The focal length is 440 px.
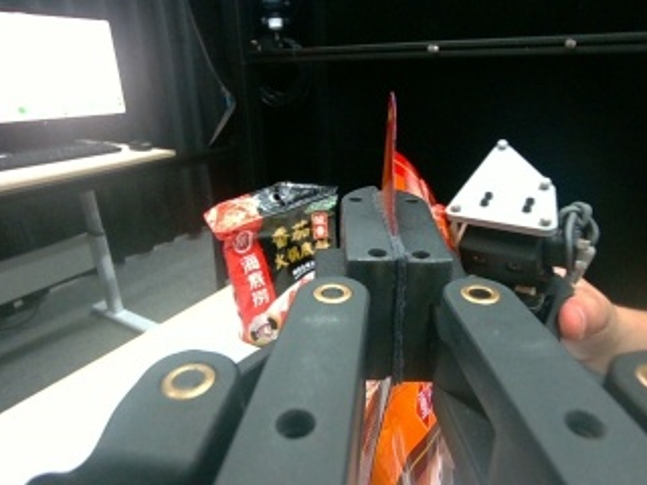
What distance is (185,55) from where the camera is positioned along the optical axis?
2477 millimetres

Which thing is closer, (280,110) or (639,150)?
(639,150)

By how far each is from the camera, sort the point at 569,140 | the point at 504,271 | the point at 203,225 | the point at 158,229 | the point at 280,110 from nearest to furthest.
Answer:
the point at 504,271 → the point at 569,140 → the point at 280,110 → the point at 158,229 → the point at 203,225

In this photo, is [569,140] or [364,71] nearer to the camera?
[569,140]

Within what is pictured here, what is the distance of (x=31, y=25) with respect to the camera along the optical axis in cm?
153.4

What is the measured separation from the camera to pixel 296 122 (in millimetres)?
1411

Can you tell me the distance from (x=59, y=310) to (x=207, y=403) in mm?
2351

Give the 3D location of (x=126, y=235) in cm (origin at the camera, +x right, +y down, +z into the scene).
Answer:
(-107.9, -4.0, 248.1)

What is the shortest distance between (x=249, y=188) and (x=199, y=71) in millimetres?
1346

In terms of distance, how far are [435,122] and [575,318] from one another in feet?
3.027

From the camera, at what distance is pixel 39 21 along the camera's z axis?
155.2cm

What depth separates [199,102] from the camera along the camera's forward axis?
262.5cm

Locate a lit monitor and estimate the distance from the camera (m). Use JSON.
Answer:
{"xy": [25, 61], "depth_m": 1.544}

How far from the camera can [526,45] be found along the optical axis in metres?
0.866

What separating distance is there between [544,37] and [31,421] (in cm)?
102.1

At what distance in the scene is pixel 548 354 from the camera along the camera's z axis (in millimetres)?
60

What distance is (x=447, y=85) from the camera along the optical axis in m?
1.033

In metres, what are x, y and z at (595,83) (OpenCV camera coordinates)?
(0.538, -0.314, 0.829)
